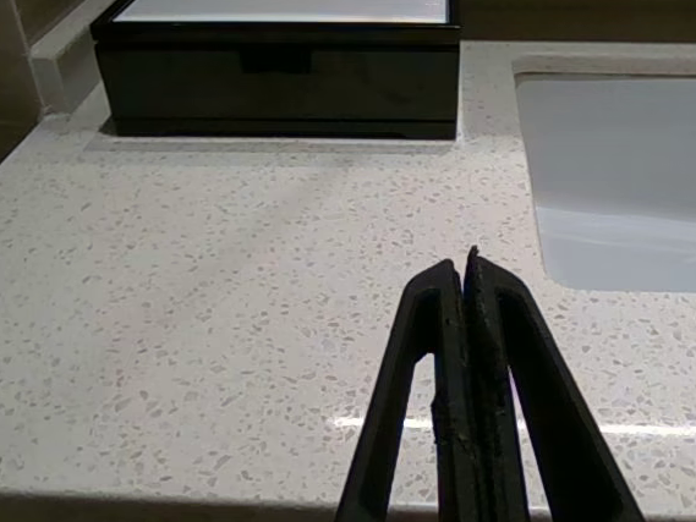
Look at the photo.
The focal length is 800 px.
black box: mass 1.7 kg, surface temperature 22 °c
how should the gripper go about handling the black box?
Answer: move it slowly and grip it gently so the glossy finish doesn't get scratched.
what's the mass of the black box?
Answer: the black box has a mass of 1.7 kg.
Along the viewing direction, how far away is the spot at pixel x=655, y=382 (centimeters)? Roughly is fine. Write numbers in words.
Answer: thirty-two centimetres
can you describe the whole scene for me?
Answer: a pale speckled countertop fills most of the view, with a glossy black box with a white top sitting toward the back left. a white sink basin is set into the counter on the right. the black gripper fingers reach in from the bottom, and there's a bright streak of reflected light near the front edge.
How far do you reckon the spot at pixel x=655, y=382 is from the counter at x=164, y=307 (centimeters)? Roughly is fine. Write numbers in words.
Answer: twenty-two centimetres
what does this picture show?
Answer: it shows a black gripper over a speckled white counter with a black box at the back and a white sink on the right.
